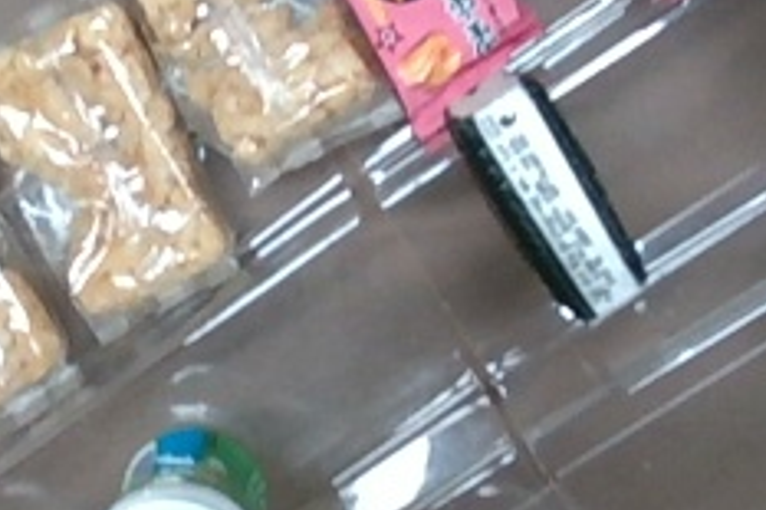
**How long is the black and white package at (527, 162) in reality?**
76 mm.

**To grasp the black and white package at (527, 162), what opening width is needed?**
30 mm.

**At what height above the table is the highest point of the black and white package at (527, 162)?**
142 mm.

